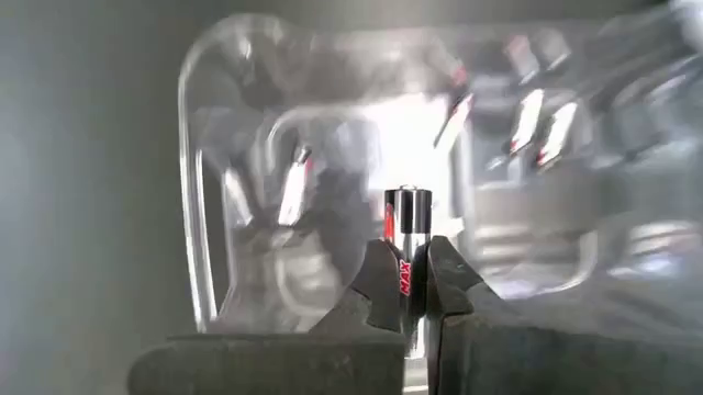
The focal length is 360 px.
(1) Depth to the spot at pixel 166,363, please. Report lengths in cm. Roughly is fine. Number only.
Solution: 3
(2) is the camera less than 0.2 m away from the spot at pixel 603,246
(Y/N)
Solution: N
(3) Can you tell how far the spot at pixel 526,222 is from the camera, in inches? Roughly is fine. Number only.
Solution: 11
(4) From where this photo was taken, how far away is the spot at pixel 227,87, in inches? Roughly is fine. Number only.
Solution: 10
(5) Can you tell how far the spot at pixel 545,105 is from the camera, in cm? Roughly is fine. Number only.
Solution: 27
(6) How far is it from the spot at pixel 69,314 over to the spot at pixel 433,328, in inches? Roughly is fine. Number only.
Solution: 11
